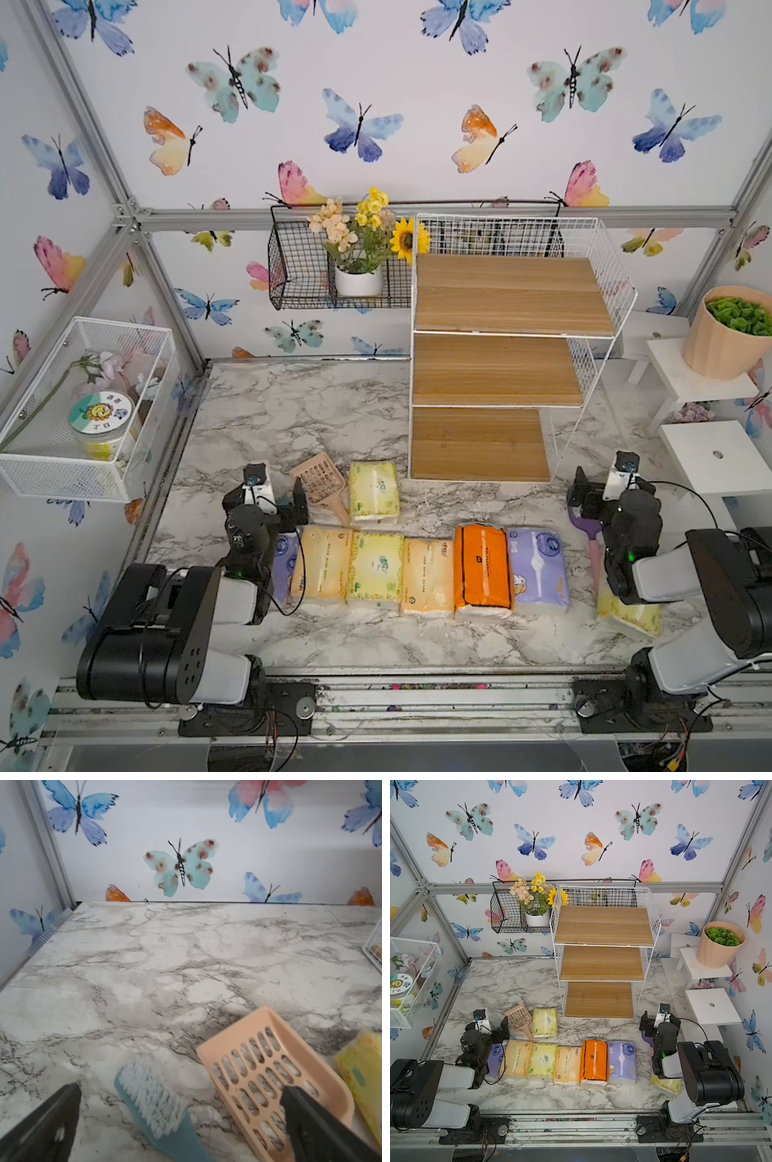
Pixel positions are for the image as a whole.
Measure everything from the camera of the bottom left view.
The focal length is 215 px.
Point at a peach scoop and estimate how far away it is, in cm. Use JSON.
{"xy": [261, 1065], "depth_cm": 19.2}
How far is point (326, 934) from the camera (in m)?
0.363
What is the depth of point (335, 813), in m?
0.382
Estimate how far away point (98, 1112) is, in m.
0.174
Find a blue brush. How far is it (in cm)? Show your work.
Location: (152, 1094)
Edge pixels: (142, 1131), (187, 1101)
Apparent size = sqrt((187 - 142)**2 + (1131 - 1101)**2) = 54 px
True size ~ 4.0 cm
Distance from the camera = focal length * true size / apparent size = 215 * 4.0 / 54 = 15.9 cm
